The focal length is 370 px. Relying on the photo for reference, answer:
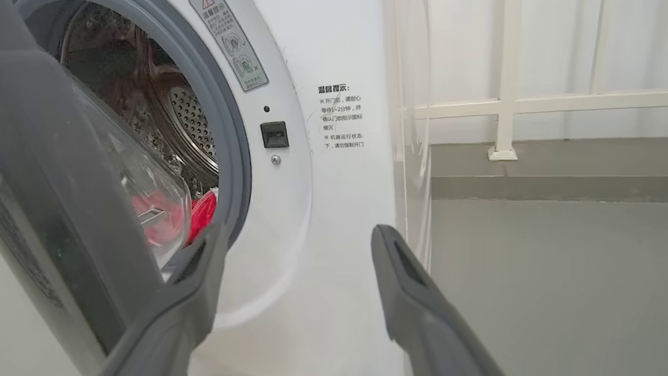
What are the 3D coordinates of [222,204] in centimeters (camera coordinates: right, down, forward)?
(-11.2, 1.6, 35.2)

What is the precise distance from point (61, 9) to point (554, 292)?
920mm

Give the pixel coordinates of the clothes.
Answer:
(202,210)

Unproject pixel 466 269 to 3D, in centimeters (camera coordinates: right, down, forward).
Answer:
(29.1, 18.4, 84.9)

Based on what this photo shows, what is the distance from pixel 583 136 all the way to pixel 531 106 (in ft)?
0.857

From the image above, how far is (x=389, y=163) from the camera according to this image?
274mm

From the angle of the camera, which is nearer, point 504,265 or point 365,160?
point 365,160

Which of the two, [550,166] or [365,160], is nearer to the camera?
[365,160]

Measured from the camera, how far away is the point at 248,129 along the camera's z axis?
1.028ft

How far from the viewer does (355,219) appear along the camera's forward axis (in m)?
0.301

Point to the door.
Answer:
[3, 154]

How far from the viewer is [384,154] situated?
0.892 feet

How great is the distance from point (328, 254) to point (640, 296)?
28.31 inches

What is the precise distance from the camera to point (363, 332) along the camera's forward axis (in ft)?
1.169

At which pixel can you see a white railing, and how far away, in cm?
(510, 56), 110.0 cm

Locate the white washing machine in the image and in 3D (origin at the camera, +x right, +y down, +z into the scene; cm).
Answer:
(325,206), at (-0.9, 1.5, 30.3)

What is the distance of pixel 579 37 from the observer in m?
1.134

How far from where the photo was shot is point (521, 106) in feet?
3.751

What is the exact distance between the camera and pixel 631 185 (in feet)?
3.296

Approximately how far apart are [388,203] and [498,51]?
110.1cm
